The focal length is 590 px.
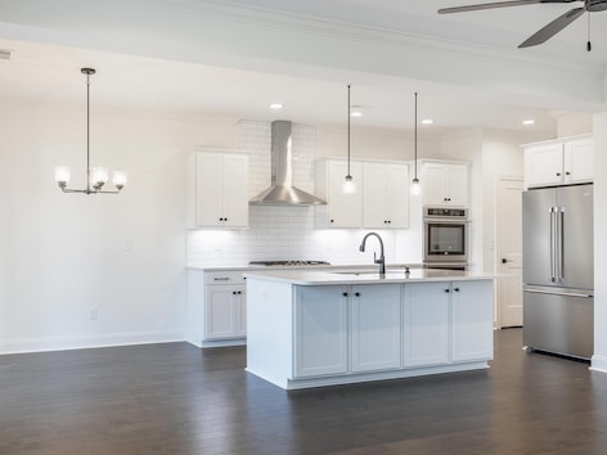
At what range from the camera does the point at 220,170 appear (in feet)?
22.8

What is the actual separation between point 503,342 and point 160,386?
4.38 m

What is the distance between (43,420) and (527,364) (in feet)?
14.9

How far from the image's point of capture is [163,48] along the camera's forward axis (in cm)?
372

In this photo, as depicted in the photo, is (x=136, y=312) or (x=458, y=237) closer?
(x=136, y=312)

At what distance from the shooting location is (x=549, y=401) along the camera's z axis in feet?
15.1

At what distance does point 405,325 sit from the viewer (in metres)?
5.27

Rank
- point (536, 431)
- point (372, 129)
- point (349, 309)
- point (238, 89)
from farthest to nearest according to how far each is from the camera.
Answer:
point (372, 129), point (238, 89), point (349, 309), point (536, 431)

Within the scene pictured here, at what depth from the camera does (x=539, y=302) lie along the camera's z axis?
6562 mm

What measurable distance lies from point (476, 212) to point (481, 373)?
11.0 ft

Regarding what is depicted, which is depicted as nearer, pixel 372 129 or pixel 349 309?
pixel 349 309

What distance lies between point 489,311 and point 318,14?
3290mm

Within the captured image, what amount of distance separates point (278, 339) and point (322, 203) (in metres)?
2.94

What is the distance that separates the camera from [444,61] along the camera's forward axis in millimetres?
4697

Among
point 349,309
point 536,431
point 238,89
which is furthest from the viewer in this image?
point 238,89

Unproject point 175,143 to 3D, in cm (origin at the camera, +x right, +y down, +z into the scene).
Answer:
(-156, -103, 704)

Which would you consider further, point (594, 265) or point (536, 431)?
point (594, 265)

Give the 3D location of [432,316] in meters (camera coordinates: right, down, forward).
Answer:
(1.17, 0.81, 5.42)

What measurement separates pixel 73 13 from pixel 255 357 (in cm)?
326

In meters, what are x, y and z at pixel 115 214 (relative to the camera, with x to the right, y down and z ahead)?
(-2.20, -0.16, 6.71)

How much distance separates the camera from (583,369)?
583 centimetres

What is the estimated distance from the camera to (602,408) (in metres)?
4.49

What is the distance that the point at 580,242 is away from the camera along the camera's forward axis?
6187 millimetres
